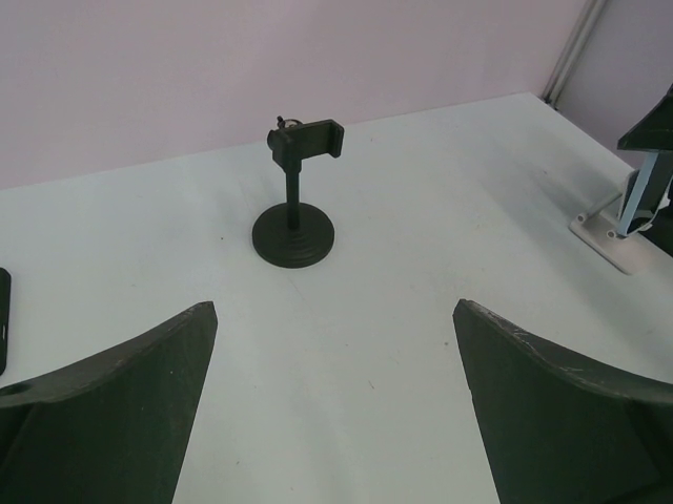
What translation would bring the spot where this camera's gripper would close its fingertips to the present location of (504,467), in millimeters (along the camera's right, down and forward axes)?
(44, 37, -45)

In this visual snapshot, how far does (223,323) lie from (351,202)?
0.266 metres

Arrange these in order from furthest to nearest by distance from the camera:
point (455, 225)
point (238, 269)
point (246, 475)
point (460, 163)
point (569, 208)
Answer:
point (460, 163) > point (569, 208) > point (455, 225) > point (238, 269) > point (246, 475)

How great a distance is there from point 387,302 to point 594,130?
676 mm

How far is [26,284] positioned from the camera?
0.488m

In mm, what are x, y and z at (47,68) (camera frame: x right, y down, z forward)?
(-363, -233, 506)

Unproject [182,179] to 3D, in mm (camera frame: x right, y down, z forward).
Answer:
(-242, -118, 628)

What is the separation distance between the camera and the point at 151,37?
52.7 centimetres

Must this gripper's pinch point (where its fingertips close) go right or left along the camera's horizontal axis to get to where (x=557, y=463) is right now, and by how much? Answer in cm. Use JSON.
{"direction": "right", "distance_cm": 4.4}

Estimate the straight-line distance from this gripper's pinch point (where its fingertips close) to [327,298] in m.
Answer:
0.360

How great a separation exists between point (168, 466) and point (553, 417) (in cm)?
9.4

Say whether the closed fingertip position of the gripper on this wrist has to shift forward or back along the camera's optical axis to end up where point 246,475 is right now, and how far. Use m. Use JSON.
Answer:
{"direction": "forward", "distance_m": 0.227}

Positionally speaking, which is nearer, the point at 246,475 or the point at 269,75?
the point at 246,475

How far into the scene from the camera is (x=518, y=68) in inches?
32.83

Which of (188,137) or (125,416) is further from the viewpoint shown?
(188,137)

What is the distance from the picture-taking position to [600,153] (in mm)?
759

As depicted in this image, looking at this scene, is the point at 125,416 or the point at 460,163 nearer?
the point at 125,416

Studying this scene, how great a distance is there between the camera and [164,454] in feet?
0.345

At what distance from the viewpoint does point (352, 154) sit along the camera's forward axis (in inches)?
27.55

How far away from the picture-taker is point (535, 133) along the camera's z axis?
31.00 inches

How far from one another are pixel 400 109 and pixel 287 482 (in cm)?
65.7

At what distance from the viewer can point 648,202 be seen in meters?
0.533

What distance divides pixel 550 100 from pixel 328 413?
0.862 meters

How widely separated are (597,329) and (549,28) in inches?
23.89

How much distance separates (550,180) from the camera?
2.288ft

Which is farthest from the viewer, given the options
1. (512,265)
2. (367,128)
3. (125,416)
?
(367,128)

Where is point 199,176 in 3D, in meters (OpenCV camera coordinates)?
(-0.218, -0.122, 0.635)
